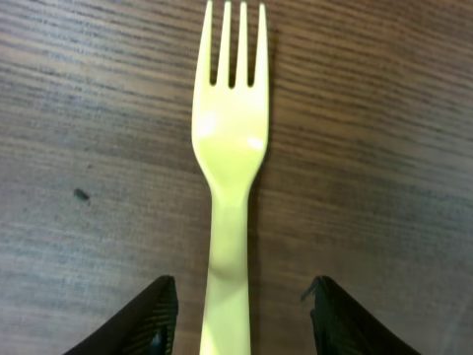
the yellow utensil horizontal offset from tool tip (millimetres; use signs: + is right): -5
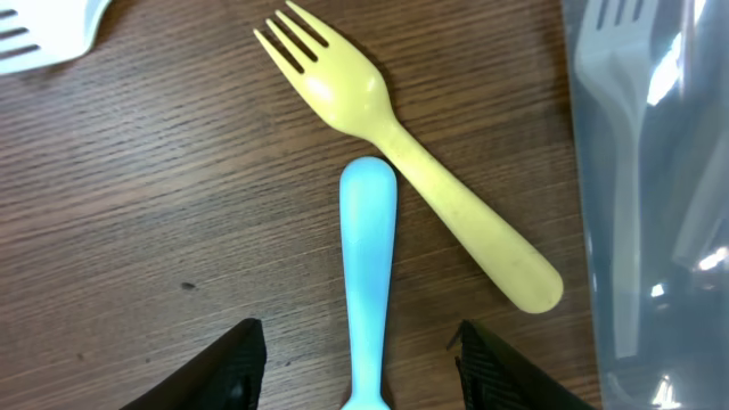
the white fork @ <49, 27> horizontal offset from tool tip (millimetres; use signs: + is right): -114
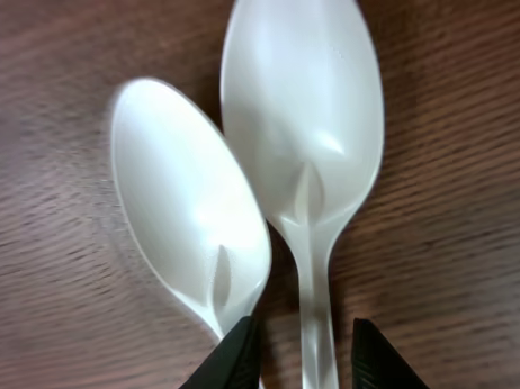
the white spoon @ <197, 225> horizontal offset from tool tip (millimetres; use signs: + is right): -28
